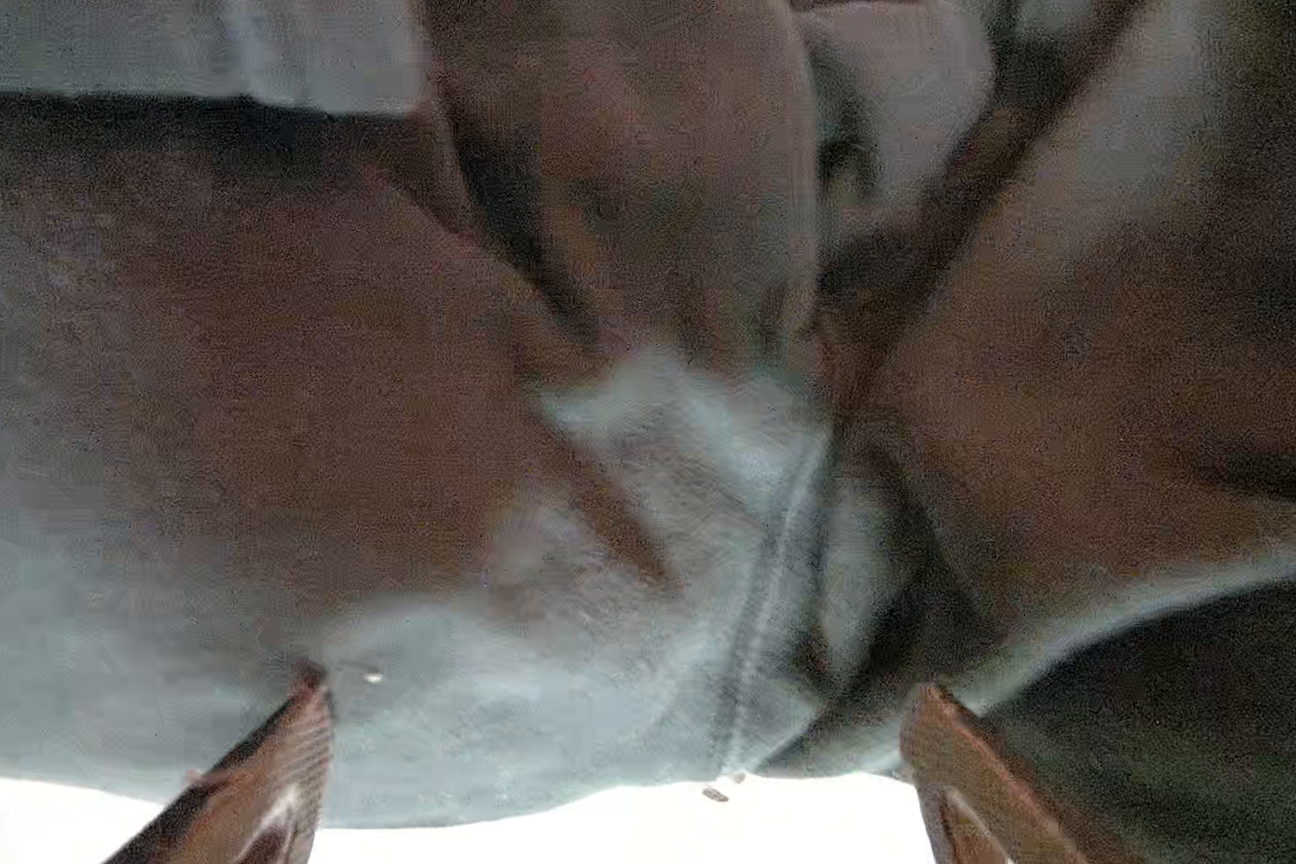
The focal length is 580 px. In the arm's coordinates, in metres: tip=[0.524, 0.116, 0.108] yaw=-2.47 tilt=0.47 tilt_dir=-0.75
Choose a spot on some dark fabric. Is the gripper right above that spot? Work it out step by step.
Dark fabric: at (603, 323)
Spot straight below the gripper: (620, 654)
Offset right in the image ≈ -0.004 m
Offset up in the image ≈ 0.063 m
Image right, in the arm's axes = (cos(yaw), sin(yaw)) = (cos(-2.47), sin(-2.47)) = (-0.783, -0.622)
Image up, in the arm's axes = (-sin(yaw), cos(yaw)) = (0.622, -0.783)
Move = offset right × image right + offset up × image up = -0.004 × (-0.783, -0.622) + 0.063 × (0.622, -0.783) = (0.042, -0.047) m
Goal = tip + move = (0.524, 0.116) + (0.042, -0.047) = (0.566, 0.069) m
Distance to move = √(0.042² + (-0.047)²) = 0.063 m
Lined up (within 0.02 m)? 0.063 ≥ 0.02, so no
